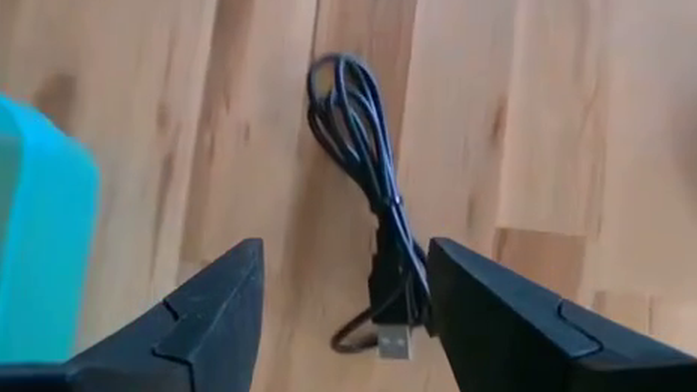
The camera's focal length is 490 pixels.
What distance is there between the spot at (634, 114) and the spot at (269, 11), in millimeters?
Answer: approx. 162 millimeters
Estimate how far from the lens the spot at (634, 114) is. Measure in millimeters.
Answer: approx. 215 millimeters
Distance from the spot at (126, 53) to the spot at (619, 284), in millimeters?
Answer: approx. 231 millimeters
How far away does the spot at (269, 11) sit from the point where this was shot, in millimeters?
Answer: approx. 206 millimeters
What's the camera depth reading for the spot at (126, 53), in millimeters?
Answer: approx. 201 millimeters
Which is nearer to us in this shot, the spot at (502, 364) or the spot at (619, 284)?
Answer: the spot at (502, 364)
